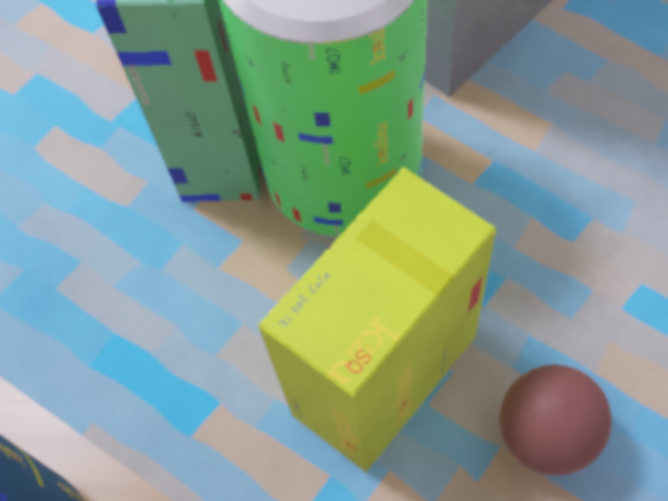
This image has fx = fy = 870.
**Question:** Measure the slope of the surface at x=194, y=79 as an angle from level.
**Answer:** 90 degrees

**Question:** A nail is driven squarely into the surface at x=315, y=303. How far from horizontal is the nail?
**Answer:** 90 degrees

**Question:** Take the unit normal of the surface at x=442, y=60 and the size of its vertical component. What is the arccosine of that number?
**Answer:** 90 degrees

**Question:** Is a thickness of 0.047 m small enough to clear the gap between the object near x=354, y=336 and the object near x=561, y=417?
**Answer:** No

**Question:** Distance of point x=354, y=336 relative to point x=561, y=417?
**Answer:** 0.083 m

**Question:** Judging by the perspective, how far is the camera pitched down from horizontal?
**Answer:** 61 degrees

